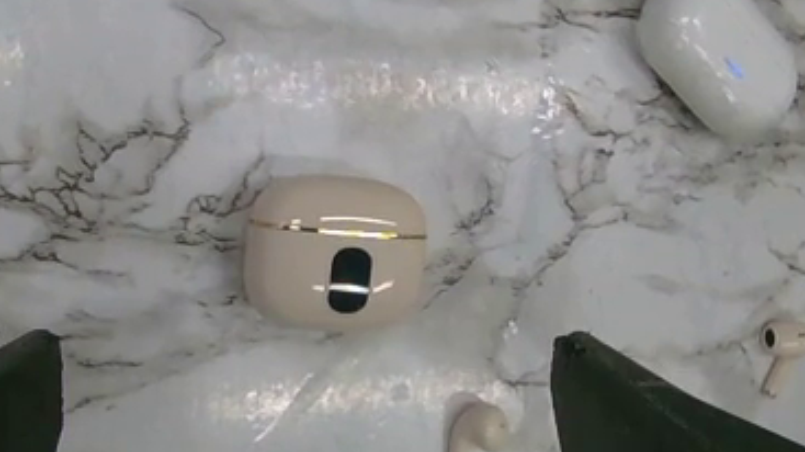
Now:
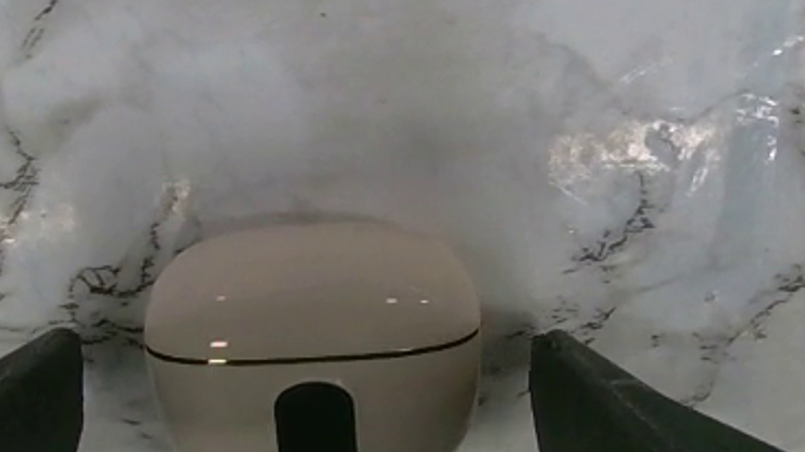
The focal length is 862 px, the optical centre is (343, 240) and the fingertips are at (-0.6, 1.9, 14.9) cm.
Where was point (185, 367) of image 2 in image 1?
[286, 233]
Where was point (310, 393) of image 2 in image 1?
[351, 254]
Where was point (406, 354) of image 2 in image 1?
[402, 238]
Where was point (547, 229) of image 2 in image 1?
[445, 207]
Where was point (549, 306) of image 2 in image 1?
[442, 252]
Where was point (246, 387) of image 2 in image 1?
[318, 247]
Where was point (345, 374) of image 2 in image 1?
[370, 245]
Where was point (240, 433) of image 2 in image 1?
[309, 276]
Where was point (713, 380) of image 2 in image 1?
[519, 309]
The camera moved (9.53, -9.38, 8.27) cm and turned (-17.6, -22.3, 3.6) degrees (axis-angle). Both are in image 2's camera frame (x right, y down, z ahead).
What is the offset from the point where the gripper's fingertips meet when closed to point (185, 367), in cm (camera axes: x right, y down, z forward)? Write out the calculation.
Match in image 1: (286, 233)
Lens distortion: small
Without the rotation = (286, 233) rotated by (17.6, 22.3, -3.6) degrees = (631, -60)
Parallax in x = 631 - 185 = 446 px
Pixels from centre = 631 - 343 = 288 px
Depth = (focal length * move right - pixels from centre * move ahead) / parallax = (862 * 9.53 - 288 * 8.27) / 446 = (8214.86 - 2381.76) / 446 = 5833.1 / 446 = 13.1 cm
Right of the camera = (x - centre x) * depth / focal length = (185 - 343) * 13.1 / 862 = -2.4 cm
Down from the camera = (y - centre y) * depth / focal length = (367 - 240) * 13.1 / 862 = 1.9 cm
From the fingertips = (right, down, depth) - fingertips = (-2.4, 1.9, 13.1) - (-0.6, 1.9, 14.9) = (-1.8, 0.0, -1.8) cm
Between the fingers? maybe
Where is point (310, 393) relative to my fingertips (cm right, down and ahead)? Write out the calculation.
Match in image 1: (351, 254)
Lens distortion: small
Without the rotation = (351, 254) rotated by (17.6, 22.3, -3.6) degrees = (709, -45)
Parallax in y = -45 - 393 = -438 px
Pixels from centre = -45 - 240 = -285 px
Depth = (focal length * move down - pixels from centre * move ahead) / parallax = (862 * (-9.38) - (-285) * 8.27) / (-438) = (-8085.56 - (-2356.95)) / (-438) = -5728.61 / (-438) = 13.1 cm
Right of the camera = (x - centre x) * depth / focal length = (310 - 343) * 13.1 / 862 = -0.5 cm
Down from the camera = (y - centre y) * depth / focal length = (393 - 240) * 13.1 / 862 = 2.3 cm
From the fingertips = (right, down, depth) - fingertips = (-0.5, 2.3, 13.1) - (-0.6, 1.9, 14.9) = (0.1, 0.4, -1.8) cm
Between the fingers? maybe
